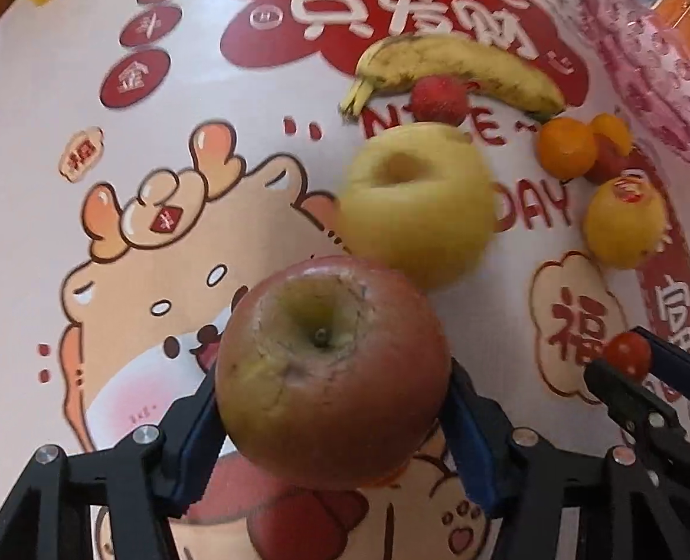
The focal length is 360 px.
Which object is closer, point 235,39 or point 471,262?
point 471,262

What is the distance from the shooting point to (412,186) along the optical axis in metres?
0.127

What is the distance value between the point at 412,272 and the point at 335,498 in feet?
0.351

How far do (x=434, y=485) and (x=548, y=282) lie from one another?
12.4cm

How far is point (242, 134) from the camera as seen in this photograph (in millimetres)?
186

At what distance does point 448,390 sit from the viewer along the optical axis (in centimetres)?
9.6

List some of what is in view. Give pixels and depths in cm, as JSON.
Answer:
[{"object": "large red-green apple", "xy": [333, 375], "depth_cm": 7.4}]

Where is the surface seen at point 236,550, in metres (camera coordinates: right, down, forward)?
(-0.050, 0.129, 0.132)

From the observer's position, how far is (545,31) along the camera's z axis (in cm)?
25.2

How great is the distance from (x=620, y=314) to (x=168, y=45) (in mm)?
362

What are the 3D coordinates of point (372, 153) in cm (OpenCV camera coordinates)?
(1.1, -5.0, 13.9)

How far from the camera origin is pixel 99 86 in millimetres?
190

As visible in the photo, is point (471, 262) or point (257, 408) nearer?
point (257, 408)

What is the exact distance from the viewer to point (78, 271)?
15.7cm

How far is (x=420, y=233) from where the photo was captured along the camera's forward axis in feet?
0.408

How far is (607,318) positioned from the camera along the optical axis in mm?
180

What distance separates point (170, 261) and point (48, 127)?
163 millimetres
